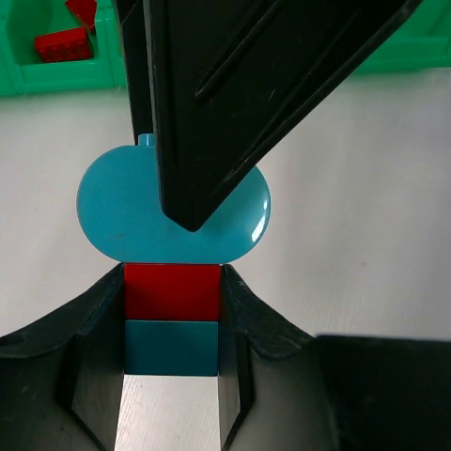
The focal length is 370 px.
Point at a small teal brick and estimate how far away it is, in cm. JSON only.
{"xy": [162, 348], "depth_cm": 12.1}
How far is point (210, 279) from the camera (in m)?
0.12
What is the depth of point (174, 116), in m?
0.09
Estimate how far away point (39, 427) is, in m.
0.06
